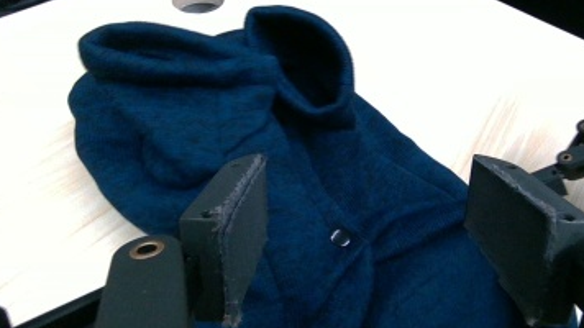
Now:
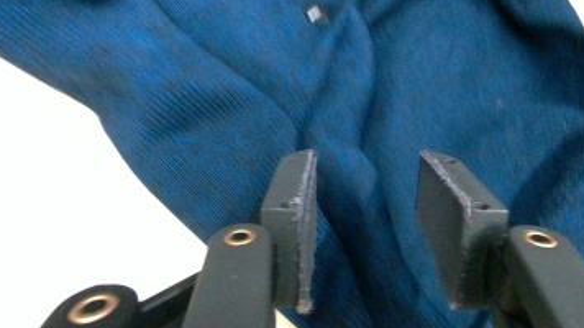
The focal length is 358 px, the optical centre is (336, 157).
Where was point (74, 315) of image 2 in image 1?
on the gripper
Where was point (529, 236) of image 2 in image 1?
on the gripper
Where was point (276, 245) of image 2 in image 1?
on the gripper
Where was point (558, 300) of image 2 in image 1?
on the gripper
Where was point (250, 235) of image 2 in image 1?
on the gripper
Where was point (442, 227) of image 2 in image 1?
on the gripper
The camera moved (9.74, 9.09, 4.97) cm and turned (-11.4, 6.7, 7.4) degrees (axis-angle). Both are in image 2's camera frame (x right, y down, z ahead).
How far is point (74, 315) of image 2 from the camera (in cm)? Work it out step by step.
Match in image 1: it moves with the camera, so can't triangulate
Depth ≈ 5.3 cm
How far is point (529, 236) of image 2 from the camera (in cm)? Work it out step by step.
Match in image 1: it moves with the camera, so can't triangulate
Depth ≈ 6.9 cm
